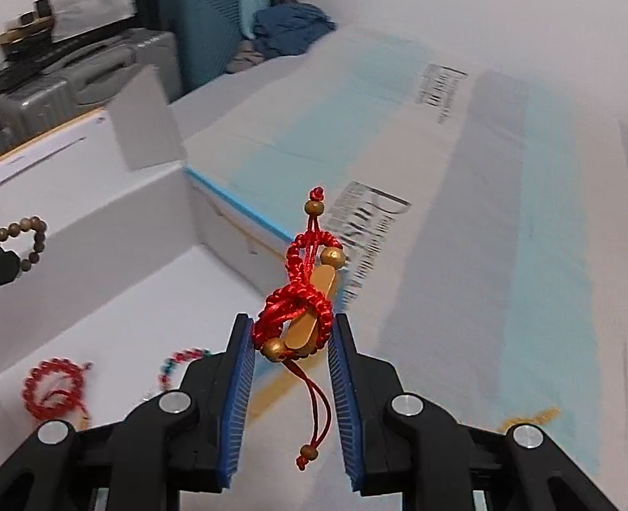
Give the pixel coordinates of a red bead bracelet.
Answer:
(54, 385)

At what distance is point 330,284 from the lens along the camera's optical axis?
0.126m

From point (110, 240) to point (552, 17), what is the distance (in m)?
1.185

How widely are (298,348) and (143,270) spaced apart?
395 mm

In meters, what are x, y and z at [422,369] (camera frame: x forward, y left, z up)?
(0.406, -0.116, -0.122)

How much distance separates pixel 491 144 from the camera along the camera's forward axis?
2.531 feet

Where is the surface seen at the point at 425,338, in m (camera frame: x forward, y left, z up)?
(0.436, -0.127, -0.094)

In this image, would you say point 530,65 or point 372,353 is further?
point 530,65

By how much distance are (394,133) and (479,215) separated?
0.852ft

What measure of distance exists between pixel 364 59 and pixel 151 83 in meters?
0.741

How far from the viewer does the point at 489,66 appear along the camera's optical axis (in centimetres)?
101.5

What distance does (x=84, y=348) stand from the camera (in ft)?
1.267

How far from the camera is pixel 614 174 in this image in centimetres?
72.5

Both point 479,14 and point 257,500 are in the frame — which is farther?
point 479,14

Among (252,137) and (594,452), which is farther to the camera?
(252,137)

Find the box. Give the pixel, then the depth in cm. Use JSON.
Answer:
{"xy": [155, 261], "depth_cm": 46.4}

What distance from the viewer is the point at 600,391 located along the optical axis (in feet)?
1.250

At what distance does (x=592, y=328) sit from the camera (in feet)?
1.483

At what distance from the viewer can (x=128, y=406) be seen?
0.345m
